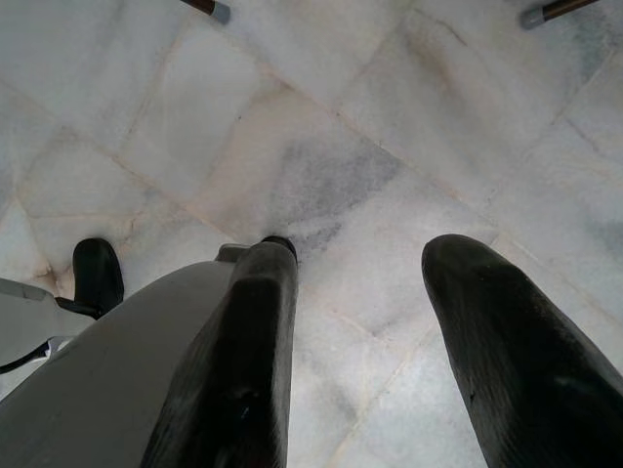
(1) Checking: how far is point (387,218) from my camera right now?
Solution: I'd estimate 61.6 centimetres.
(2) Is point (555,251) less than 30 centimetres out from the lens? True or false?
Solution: false
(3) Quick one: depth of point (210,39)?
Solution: It's 61.1 centimetres away.
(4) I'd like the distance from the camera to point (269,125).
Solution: Approximately 61.7 centimetres.
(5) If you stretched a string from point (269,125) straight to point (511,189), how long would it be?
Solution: I get 39.2 centimetres.
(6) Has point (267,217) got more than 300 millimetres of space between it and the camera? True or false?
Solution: true
